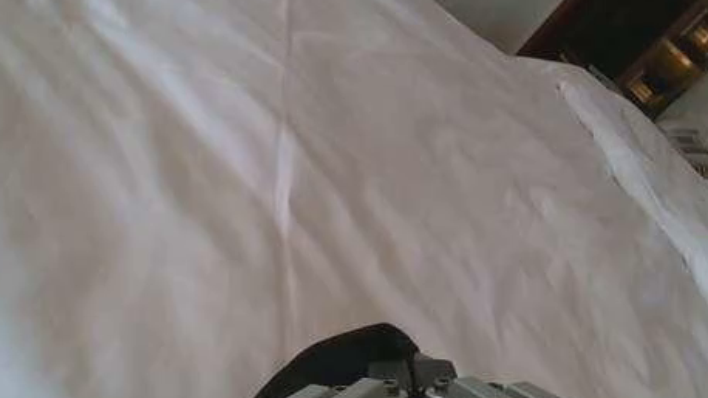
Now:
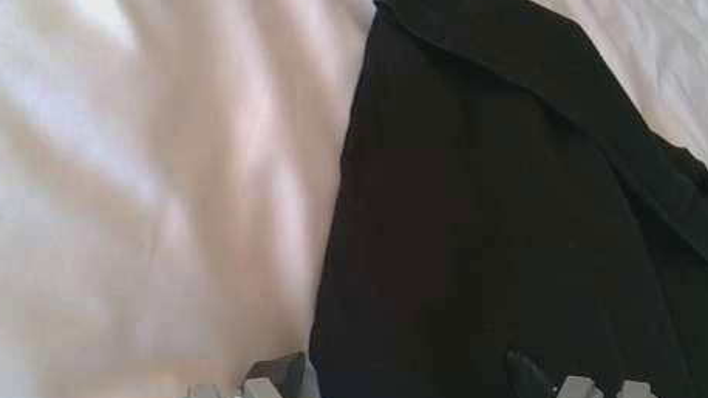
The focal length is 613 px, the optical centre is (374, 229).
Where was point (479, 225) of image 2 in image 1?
out of view
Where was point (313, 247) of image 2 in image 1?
out of view
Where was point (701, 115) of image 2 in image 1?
[557, 354]
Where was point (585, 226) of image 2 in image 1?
out of view
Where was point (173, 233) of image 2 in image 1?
out of view
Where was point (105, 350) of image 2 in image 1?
out of view
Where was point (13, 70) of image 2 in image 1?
out of view
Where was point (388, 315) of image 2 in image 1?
out of view
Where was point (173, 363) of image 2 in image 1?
out of view
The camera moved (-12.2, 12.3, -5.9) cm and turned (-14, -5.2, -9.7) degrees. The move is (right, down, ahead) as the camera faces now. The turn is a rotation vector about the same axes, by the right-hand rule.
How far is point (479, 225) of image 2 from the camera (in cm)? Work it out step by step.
Match in image 1: out of view, so can't triangulate
Estimated depth ≈ 29.3 cm
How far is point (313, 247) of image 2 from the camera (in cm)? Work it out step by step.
Match in image 1: out of view, so can't triangulate
Estimated depth ≈ 22.8 cm
